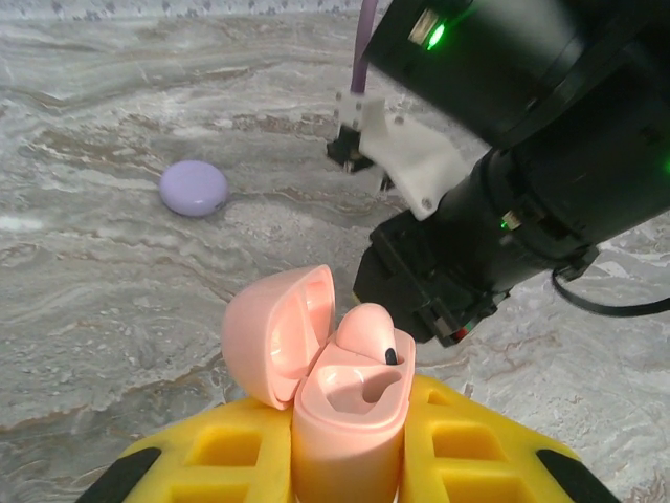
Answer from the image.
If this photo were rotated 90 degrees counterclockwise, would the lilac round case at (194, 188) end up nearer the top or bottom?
Bottom
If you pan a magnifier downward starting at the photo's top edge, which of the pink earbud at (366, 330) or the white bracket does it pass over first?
The white bracket
